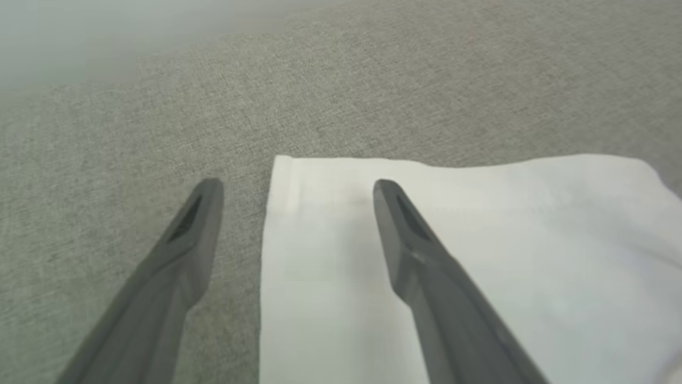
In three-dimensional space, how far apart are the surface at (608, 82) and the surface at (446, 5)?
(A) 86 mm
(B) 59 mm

A

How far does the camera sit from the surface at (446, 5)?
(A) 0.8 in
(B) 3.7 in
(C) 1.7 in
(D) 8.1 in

D

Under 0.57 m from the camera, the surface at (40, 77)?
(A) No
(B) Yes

B

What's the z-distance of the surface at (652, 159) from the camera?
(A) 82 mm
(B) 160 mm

B

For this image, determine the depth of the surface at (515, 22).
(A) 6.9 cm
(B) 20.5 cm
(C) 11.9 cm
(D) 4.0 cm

B

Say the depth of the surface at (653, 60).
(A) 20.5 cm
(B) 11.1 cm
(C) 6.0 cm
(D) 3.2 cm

A

